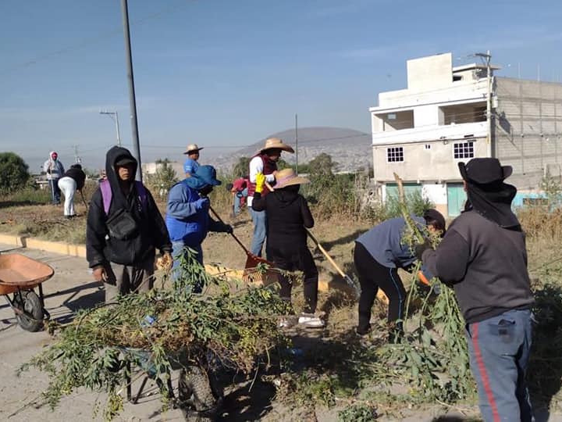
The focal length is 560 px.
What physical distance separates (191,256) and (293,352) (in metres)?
1.15

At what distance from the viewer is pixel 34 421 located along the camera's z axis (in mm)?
4056

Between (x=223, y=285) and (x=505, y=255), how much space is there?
1.71m

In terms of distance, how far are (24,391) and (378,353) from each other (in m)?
2.89

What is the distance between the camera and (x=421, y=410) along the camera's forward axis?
3.78 metres

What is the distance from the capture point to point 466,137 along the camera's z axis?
5143 centimetres

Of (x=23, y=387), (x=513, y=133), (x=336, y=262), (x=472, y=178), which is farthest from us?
(x=513, y=133)

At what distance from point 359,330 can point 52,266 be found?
22.4ft

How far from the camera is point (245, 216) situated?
12921 millimetres

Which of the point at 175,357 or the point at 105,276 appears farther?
the point at 105,276

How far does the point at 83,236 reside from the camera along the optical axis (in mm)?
11336

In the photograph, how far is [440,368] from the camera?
12.6 ft

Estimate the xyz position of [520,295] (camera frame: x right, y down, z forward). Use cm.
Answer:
(125, 44, 285)

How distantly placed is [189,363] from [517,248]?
6.69 feet

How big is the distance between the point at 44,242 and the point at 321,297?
7.53m

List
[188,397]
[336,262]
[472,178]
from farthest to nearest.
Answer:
[336,262] → [188,397] → [472,178]

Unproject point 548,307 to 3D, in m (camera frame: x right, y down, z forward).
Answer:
(2.13, 0.77, 4.34)

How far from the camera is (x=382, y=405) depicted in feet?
12.6

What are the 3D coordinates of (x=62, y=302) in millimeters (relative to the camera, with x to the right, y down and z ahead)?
(-2852, 1202, 7476)

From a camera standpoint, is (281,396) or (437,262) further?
(281,396)

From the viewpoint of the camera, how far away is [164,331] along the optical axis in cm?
326

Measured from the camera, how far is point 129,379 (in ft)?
10.7
